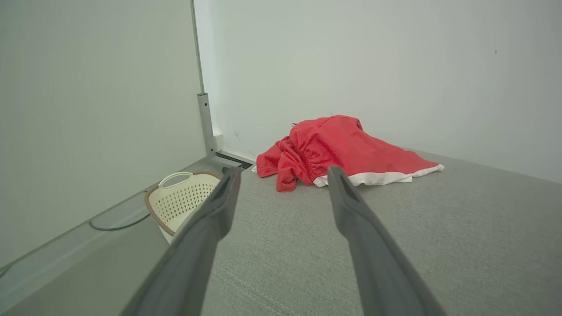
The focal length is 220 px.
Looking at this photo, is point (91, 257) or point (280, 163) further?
point (91, 257)

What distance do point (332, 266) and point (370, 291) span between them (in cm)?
20.0

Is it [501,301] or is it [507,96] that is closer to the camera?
[501,301]

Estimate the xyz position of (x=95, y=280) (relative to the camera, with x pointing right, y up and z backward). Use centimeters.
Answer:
(-52.4, -31.3, -56.0)

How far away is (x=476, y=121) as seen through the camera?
1.873 ft

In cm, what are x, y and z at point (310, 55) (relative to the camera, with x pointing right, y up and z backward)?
(9.3, 38.9, -72.1)

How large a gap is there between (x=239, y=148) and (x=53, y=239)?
716 millimetres

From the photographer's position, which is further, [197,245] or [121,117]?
[121,117]

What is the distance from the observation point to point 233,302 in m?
0.225

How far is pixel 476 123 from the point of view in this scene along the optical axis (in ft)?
1.877

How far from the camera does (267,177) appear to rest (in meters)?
0.400

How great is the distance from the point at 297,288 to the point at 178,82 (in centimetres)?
84.2

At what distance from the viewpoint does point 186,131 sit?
34.91 inches

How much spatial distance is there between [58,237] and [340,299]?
31.61 inches

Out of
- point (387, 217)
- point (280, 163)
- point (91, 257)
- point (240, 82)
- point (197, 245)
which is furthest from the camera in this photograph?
point (240, 82)

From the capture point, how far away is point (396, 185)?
1.165 ft

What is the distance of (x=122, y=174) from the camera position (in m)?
0.701

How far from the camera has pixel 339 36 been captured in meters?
0.659

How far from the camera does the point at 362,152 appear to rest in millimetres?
353

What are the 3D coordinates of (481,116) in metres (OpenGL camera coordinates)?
(0.543, 0.144, -0.560)

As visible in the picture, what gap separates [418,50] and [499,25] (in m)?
0.180

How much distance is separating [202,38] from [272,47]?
0.309 meters

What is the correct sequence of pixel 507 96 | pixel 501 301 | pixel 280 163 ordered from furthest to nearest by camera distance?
pixel 507 96, pixel 280 163, pixel 501 301
